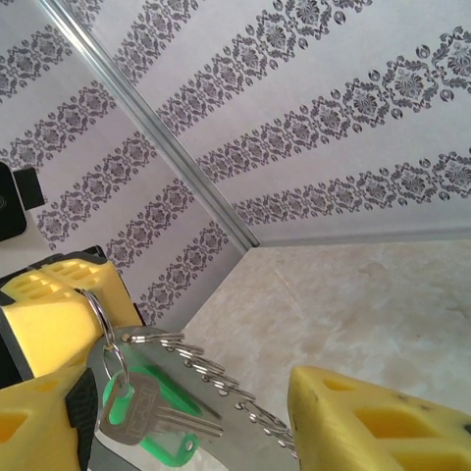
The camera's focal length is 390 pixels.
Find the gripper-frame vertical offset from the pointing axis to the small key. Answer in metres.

Down by 0.037 m

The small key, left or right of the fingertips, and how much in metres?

Left by 0.016 m

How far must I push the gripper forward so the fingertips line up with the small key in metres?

About 0.019 m

